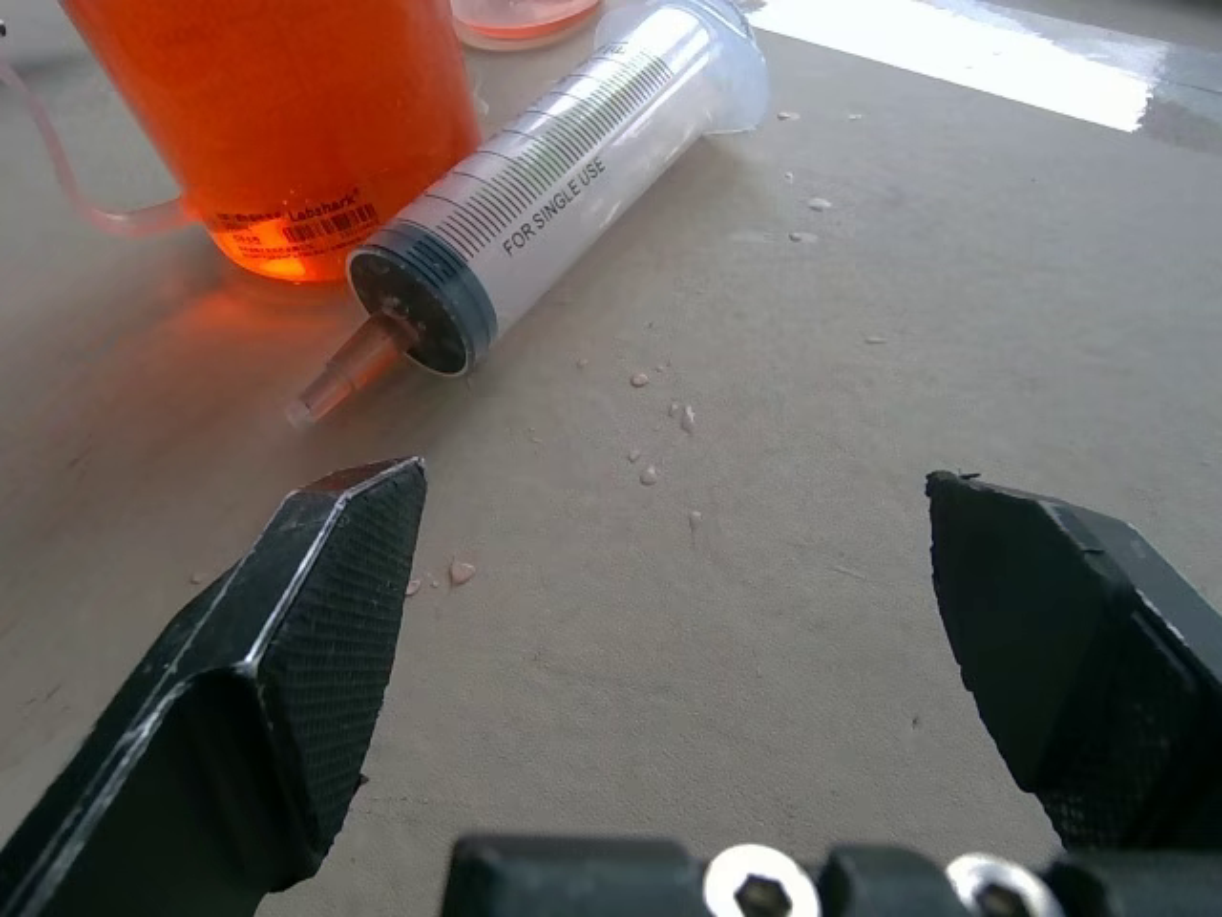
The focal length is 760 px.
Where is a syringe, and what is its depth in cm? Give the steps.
Position in the image: (556, 182)
Endpoints: (474, 152), (570, 266)
Span in the image = √((570 − 474)² + (266 − 152)²) = 149 px
Physical span ≈ 3.9 cm
Distance from the camera = focal length × physical span / span in the image = 760 × 3.9 / 149 = 19.9 cm
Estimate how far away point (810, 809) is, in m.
0.137
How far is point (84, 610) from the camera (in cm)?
17.3
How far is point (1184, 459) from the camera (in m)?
0.171
